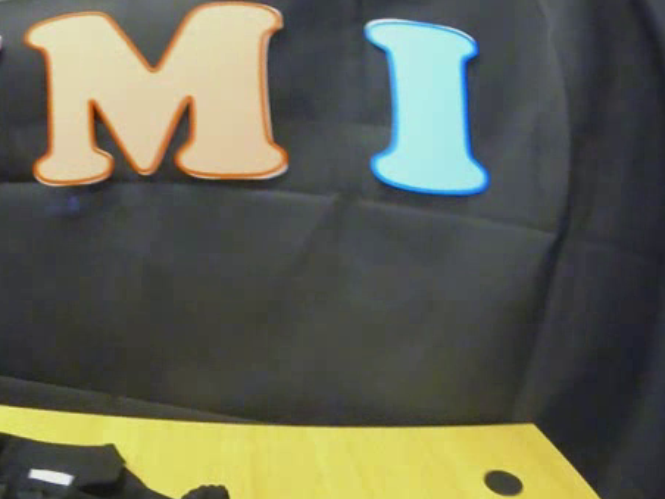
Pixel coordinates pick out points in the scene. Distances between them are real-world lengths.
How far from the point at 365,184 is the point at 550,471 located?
0.518 meters

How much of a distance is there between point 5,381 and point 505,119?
0.977 meters

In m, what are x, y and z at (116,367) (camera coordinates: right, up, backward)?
(-0.342, -0.208, -0.702)

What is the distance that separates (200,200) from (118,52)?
0.960 feet

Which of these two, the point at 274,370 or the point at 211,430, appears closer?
the point at 211,430

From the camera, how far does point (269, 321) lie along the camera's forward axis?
0.716m

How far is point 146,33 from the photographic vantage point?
0.637 metres

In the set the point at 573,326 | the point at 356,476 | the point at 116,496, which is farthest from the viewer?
the point at 573,326

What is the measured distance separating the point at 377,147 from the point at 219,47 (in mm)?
272

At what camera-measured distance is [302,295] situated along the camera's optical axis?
716 mm

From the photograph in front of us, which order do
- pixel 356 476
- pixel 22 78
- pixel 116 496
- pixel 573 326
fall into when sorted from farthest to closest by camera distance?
pixel 573 326
pixel 22 78
pixel 356 476
pixel 116 496

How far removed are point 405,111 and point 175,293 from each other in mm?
466

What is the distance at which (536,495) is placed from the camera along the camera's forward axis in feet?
1.679

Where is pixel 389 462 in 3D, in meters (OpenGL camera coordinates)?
(0.085, -0.286, -0.552)

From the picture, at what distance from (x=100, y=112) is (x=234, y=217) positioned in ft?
0.881

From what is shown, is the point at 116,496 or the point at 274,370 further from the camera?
the point at 274,370

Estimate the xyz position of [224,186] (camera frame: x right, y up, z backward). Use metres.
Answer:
(-0.148, 0.106, -0.691)

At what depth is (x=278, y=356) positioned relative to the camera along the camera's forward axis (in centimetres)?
72.2

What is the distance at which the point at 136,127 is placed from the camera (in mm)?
661

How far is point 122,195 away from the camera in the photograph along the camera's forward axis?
676 mm

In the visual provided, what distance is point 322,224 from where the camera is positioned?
708mm

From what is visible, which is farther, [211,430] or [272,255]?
[272,255]

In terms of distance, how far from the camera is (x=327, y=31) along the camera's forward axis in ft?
2.216
